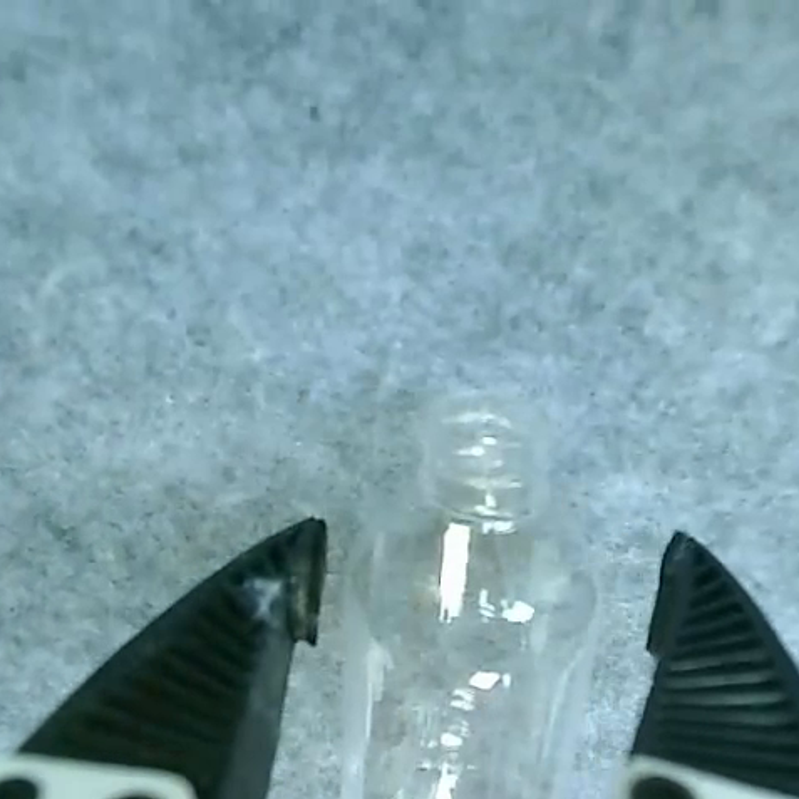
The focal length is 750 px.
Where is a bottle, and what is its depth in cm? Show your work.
Pixel: (468, 595)
Edge pixels: (344, 597), (597, 599)
Size in pixels = √((597 − 344)² + (599 − 597)²) = 253 px
Actual size ≈ 4.8 cm
Depth = focal length × actual size ÷ size in pixels = 750 × 4.8 ÷ 253 = 14.2 cm
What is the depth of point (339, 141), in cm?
11.3
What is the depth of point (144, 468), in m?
0.140
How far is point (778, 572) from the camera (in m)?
0.141
